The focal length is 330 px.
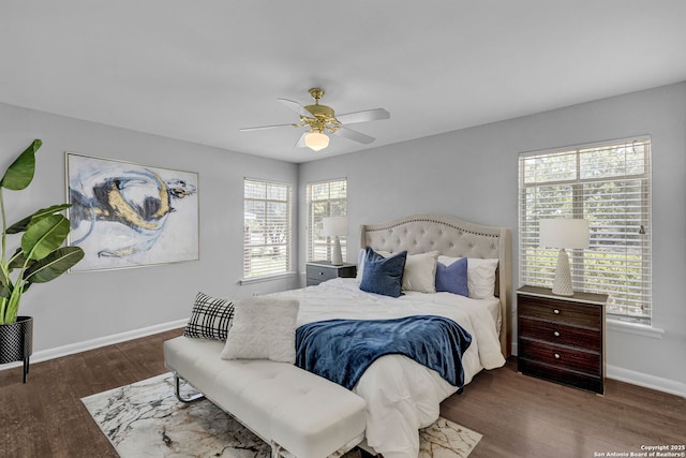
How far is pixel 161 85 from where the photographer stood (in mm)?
2785

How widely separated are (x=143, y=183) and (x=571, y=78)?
4.65 m

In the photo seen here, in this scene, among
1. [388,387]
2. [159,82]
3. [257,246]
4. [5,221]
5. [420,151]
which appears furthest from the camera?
[257,246]

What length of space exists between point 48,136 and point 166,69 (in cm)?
201

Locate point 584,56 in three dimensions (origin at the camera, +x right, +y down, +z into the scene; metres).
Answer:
(1.70, -1.21, 2.33)

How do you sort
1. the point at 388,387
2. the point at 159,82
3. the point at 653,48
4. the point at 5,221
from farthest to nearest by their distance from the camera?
the point at 5,221, the point at 159,82, the point at 653,48, the point at 388,387

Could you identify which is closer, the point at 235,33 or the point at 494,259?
the point at 235,33

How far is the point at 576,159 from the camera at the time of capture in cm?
328

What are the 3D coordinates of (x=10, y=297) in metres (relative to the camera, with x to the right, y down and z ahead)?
(-3.08, 0.63, 3.06)

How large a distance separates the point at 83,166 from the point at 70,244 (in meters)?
0.86

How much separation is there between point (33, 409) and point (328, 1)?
11.7ft

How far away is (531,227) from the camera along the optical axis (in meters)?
3.55

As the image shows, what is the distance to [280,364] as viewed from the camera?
2.21 metres

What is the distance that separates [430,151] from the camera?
14.2ft

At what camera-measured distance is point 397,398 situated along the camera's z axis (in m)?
1.87

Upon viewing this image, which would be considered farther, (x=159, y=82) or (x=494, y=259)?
(x=494, y=259)

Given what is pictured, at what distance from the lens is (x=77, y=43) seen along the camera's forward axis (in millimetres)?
2152

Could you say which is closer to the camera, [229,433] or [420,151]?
[229,433]

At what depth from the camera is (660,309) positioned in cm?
284

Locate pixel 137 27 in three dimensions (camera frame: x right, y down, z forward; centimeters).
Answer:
(-123, -121, 198)

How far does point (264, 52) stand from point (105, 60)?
1173 millimetres

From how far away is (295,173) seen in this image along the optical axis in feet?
19.9

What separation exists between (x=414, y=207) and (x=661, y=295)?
2.57 metres
